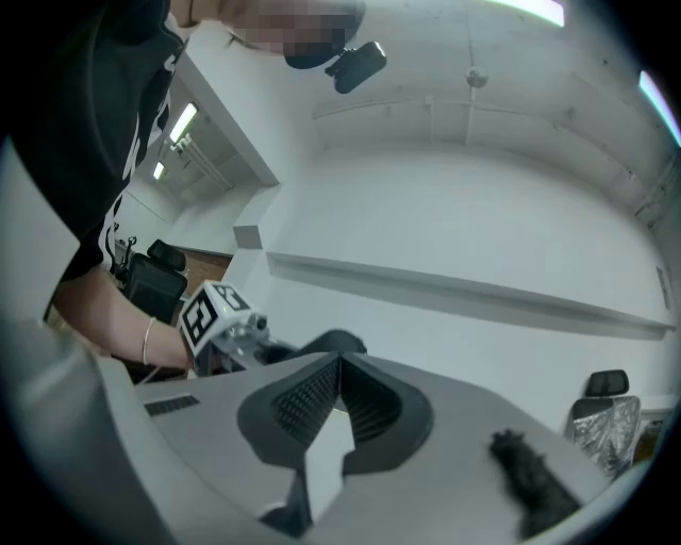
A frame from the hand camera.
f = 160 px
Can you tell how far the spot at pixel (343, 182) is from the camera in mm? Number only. 1364
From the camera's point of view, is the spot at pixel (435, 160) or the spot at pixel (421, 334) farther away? spot at pixel (435, 160)
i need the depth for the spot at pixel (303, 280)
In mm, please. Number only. 1182
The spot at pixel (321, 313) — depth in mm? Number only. 1023
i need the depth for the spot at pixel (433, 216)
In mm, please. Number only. 935
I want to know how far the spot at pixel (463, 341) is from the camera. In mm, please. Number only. 714
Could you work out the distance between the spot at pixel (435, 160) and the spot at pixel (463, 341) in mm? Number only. 1506
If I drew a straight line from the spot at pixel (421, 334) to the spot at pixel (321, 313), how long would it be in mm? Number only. 619
